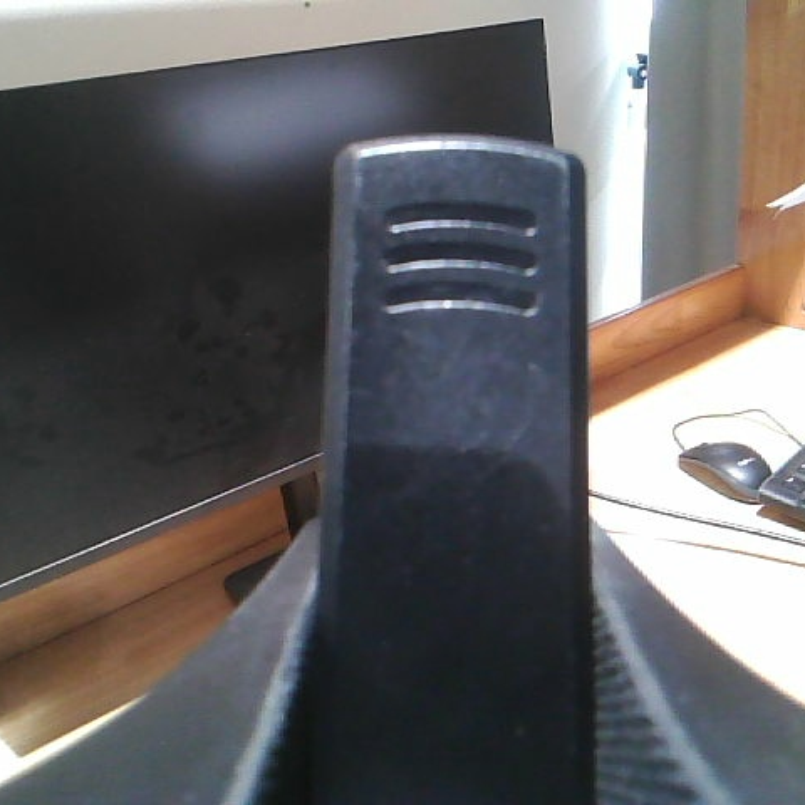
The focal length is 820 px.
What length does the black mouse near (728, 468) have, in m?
0.086
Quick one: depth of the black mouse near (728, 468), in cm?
84.1
